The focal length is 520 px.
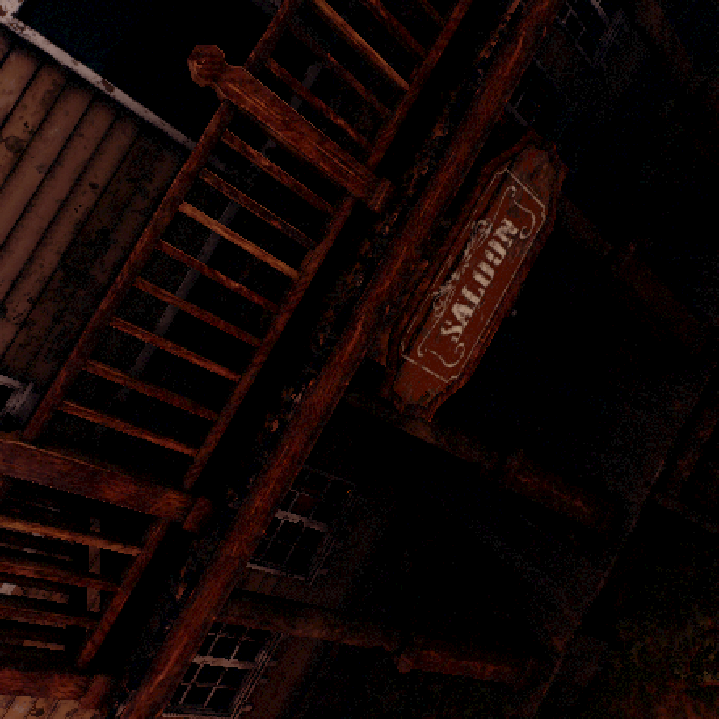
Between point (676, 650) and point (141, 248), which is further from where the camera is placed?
point (676, 650)

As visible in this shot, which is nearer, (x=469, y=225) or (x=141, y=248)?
(x=141, y=248)

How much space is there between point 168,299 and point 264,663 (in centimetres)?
615

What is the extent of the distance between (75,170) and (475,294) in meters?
3.95

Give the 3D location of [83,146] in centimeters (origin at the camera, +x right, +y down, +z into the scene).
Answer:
(-246, -193, 482)

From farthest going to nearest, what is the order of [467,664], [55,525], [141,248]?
[467,664]
[55,525]
[141,248]

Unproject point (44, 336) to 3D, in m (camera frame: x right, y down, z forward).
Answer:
(-2.90, -0.22, 5.07)

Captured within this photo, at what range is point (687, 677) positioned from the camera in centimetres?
477

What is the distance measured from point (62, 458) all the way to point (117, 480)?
25 cm

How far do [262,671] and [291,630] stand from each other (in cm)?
395

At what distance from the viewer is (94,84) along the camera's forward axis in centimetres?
464

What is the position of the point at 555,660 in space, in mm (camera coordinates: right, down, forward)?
(1877, 2843, 4867)

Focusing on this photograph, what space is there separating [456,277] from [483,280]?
0.66 feet

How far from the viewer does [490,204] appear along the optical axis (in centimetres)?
289

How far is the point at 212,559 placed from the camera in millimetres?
2723

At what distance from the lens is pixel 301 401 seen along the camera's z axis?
2.71 metres

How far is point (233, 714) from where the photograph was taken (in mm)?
6997

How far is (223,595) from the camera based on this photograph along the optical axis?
9.16ft

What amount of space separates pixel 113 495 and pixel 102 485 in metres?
0.07

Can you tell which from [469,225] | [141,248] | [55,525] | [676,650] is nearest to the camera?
[141,248]

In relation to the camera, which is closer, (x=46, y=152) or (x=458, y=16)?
(x=458, y=16)

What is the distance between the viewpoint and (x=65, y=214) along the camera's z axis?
16.1 ft

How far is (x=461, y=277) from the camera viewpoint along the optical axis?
2933mm
